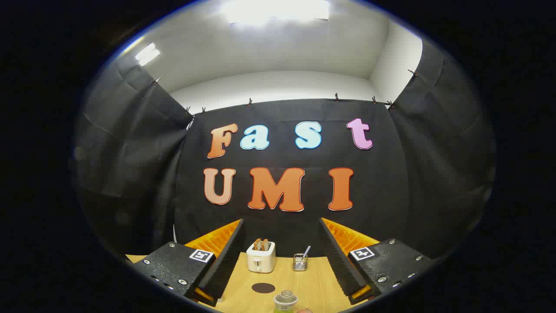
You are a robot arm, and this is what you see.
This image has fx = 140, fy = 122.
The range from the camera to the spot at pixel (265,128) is 1031 mm.
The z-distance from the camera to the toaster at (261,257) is 483 mm.
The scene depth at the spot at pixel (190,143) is 1150 mm.
